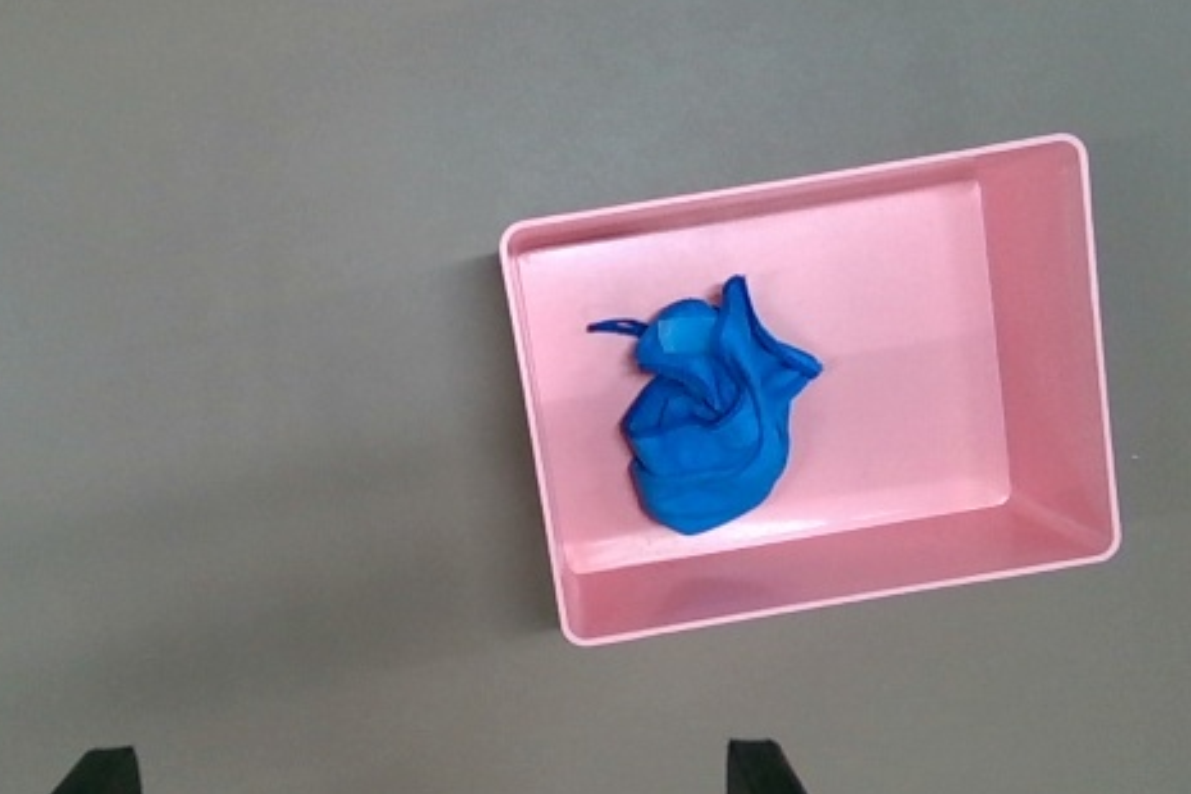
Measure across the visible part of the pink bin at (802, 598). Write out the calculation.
Real span: about 33.3 cm
Edge pixels: (531, 437), (1103, 346)
Span in pixels = sqrt((1103 - 531)^2 + (437 - 346)^2) = 579 px
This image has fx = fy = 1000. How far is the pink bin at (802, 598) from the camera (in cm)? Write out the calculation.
Distance = focal length * real span / span in pixels = 1000 * 33.3 / 579 = 57.5 cm
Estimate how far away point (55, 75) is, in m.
0.615
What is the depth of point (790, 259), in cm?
63.1
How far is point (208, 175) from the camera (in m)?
0.623
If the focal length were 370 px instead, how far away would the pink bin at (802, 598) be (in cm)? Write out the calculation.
Distance = focal length * real span / span in pixels = 370 * 33.3 / 579 = 21.3 cm
